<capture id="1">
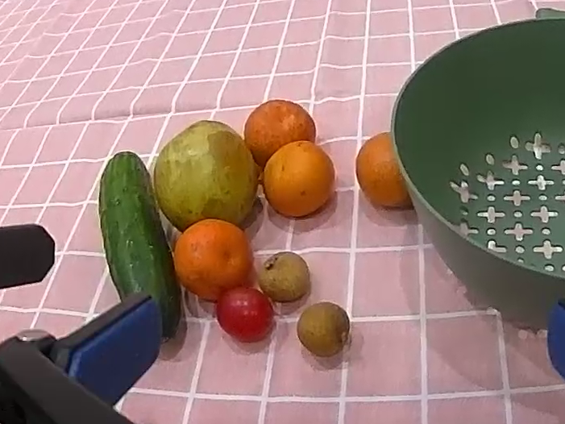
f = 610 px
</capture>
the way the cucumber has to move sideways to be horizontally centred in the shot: right.
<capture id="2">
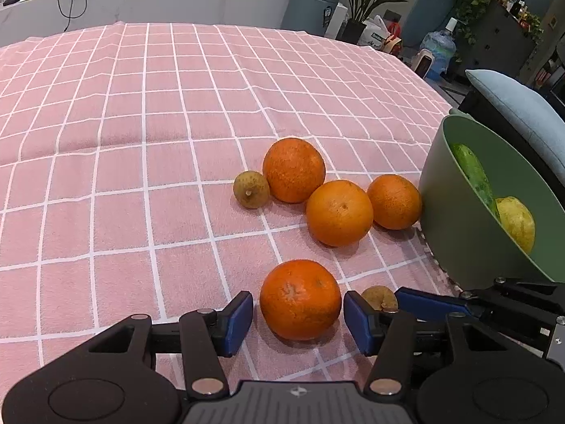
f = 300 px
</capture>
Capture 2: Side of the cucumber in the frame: right.
